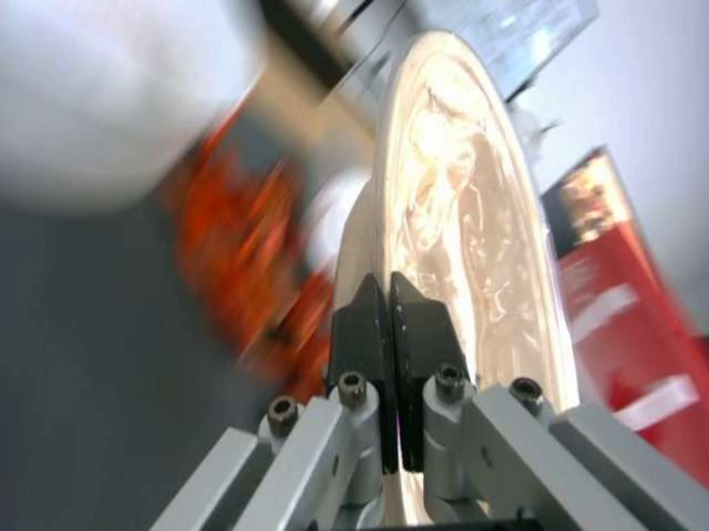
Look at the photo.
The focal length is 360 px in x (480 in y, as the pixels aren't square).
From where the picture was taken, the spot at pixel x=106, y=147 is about 8.4 in away.
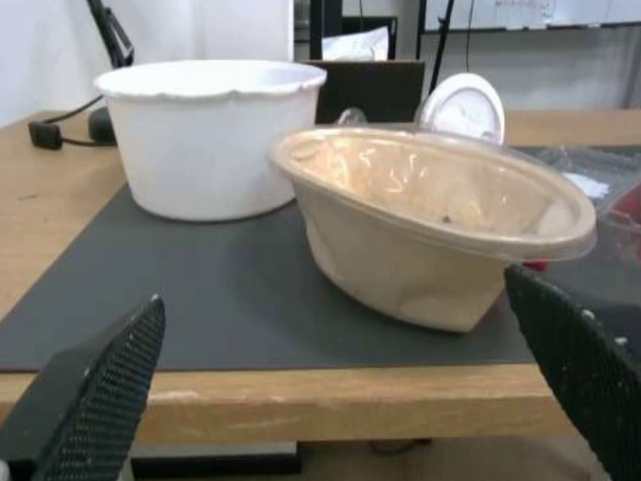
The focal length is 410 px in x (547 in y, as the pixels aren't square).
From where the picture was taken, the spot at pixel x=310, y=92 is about 15.1 in away.
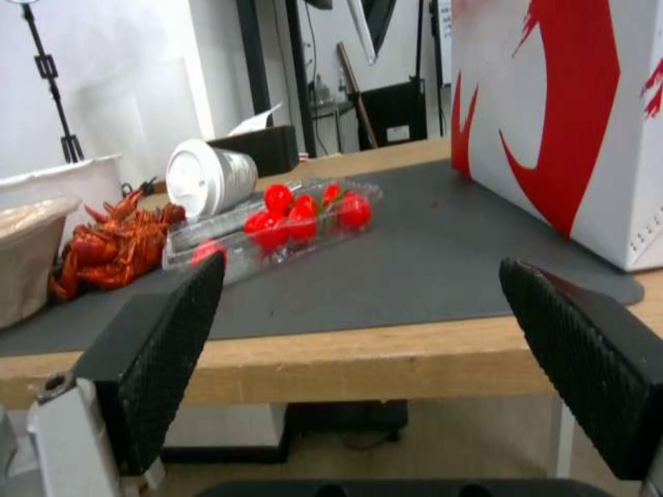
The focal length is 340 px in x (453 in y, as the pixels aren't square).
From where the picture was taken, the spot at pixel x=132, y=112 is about 35.3 in away.
